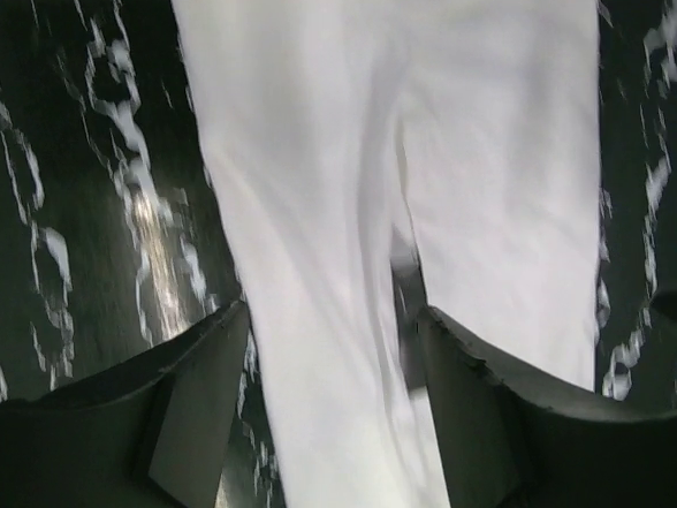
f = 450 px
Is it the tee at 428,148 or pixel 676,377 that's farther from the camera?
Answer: pixel 676,377
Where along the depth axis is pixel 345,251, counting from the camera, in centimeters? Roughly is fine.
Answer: approx. 27 cm
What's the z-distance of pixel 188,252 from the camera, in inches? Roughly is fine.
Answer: approx. 10 in
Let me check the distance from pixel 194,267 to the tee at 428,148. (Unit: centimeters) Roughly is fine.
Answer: approx. 15 cm
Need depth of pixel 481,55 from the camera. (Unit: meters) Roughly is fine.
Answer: approx. 0.25 m
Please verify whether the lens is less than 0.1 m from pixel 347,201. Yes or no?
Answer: no
